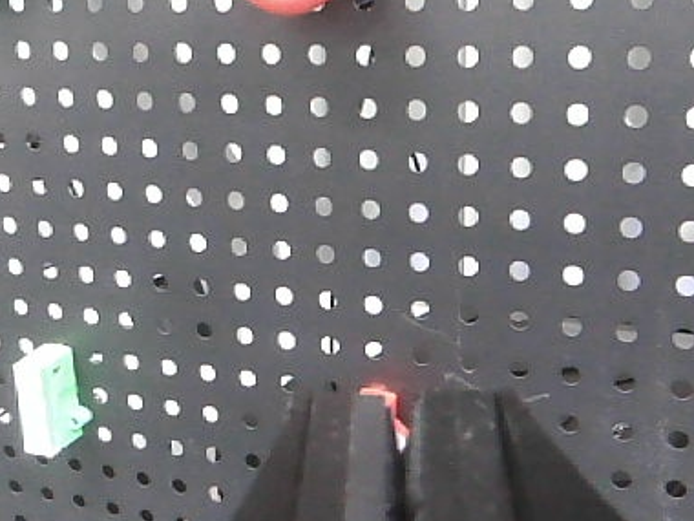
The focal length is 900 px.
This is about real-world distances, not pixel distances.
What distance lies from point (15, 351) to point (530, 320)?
20.7 cm

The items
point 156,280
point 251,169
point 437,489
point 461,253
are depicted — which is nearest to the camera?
point 437,489

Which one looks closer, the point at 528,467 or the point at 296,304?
the point at 528,467

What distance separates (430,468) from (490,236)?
0.608ft

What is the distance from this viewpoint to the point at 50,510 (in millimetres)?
385

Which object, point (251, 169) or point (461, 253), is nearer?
point (461, 253)

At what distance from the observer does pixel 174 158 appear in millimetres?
309

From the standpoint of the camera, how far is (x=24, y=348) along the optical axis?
1.196 feet

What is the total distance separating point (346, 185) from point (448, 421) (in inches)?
7.47

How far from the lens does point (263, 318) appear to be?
31.3 cm

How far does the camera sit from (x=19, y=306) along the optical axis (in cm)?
36.1

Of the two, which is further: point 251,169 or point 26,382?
point 26,382

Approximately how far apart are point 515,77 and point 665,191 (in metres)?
0.052

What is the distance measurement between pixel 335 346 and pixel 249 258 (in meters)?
0.041

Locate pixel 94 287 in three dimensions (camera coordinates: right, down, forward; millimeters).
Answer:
(-92, 10, 340)

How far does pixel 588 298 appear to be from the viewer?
263 millimetres

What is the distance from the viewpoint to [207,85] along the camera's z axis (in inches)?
11.63

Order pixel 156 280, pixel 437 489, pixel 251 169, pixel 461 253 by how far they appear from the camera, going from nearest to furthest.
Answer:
pixel 437 489, pixel 461 253, pixel 251 169, pixel 156 280

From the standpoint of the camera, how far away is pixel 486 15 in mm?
252

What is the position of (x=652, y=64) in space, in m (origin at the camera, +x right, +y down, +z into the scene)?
(0.082, -0.052, 0.237)

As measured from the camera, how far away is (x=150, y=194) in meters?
0.318

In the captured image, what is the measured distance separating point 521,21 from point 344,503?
0.624 feet

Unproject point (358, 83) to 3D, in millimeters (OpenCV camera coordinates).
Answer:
(4, -54, 274)
